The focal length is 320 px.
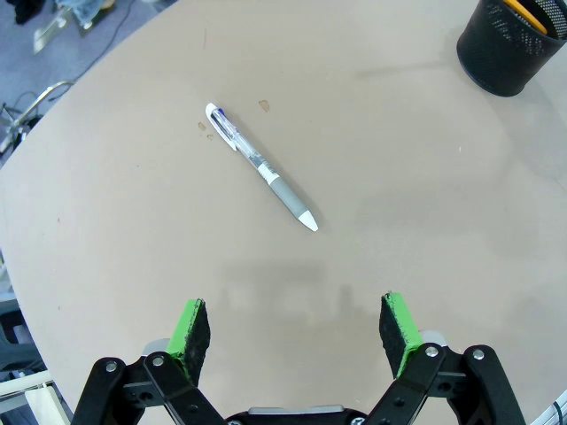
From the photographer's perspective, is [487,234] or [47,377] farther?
[47,377]

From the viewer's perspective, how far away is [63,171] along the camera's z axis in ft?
0.941

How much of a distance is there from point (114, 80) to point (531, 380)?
1.657 feet

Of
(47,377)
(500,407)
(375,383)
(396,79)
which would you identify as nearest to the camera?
(500,407)

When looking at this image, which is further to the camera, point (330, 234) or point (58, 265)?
point (58, 265)

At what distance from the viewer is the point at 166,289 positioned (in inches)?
9.95

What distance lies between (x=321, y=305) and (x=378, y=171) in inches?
4.39

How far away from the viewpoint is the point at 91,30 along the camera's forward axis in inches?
52.46

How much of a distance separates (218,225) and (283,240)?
5.4 cm

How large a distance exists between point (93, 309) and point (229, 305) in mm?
142

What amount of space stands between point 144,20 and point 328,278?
5.346 ft

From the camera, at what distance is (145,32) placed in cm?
29.4

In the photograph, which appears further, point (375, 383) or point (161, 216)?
point (161, 216)

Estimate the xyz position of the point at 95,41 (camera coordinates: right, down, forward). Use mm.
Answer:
(-996, -934, 1314)

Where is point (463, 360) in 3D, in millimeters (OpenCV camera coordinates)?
(61, 48, 88)

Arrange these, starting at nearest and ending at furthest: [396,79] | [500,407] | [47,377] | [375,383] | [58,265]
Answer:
[500,407], [375,383], [396,79], [58,265], [47,377]

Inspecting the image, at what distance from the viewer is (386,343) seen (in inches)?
4.94

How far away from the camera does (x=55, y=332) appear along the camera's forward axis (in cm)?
26.6

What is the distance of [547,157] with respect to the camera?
21.8 cm

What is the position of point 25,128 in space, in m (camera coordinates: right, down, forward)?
(-1.232, -0.423, 1.138)

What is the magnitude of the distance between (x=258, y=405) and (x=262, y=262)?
0.119 m

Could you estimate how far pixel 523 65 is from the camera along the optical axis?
0.183 m

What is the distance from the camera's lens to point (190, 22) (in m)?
0.287
